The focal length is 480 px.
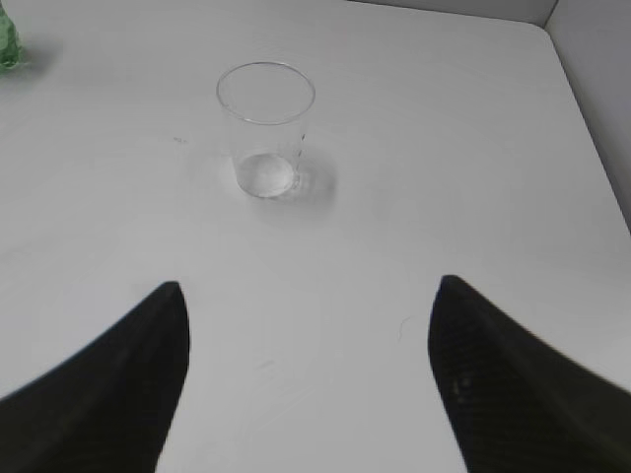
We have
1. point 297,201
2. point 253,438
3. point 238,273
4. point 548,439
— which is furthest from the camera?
point 297,201

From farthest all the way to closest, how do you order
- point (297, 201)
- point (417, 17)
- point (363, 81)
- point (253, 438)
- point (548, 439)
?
point (417, 17)
point (363, 81)
point (297, 201)
point (253, 438)
point (548, 439)

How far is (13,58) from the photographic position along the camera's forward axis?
0.470m

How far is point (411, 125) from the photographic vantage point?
47.6 centimetres

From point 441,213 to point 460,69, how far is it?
0.696ft

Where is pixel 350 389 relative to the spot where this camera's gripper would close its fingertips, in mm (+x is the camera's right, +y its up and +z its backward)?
(23, -86, -194)

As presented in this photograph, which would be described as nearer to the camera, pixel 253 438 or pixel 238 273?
pixel 253 438

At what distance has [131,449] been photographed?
84 mm

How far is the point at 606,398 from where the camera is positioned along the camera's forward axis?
7.1 centimetres

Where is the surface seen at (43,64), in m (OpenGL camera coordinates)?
(-0.272, 0.154, -0.485)

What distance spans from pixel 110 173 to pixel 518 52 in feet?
1.520

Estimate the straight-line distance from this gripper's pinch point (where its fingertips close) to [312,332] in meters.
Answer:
0.222

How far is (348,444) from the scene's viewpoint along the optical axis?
295 mm

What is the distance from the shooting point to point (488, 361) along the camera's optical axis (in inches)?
3.59

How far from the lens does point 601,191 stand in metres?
0.442

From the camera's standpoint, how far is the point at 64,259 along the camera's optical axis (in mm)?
355

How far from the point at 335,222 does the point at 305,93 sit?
0.346 ft

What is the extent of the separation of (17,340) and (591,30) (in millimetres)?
603

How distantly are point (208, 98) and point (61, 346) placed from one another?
26.4 centimetres

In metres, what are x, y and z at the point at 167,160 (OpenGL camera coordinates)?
(-0.131, 0.051, -0.423)

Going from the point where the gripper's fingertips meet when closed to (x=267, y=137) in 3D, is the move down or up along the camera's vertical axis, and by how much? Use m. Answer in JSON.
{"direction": "up", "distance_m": 0.083}

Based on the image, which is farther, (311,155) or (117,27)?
(117,27)

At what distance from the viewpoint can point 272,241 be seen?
0.380 metres

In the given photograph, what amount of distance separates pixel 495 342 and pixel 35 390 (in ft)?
0.251

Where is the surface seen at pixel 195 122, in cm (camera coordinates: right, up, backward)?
(-11.4, 9.0, -45.4)

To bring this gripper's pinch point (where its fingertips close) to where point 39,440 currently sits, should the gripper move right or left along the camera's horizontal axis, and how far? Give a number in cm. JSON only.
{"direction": "left", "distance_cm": 3.3}

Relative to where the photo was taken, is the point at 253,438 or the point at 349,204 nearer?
the point at 253,438
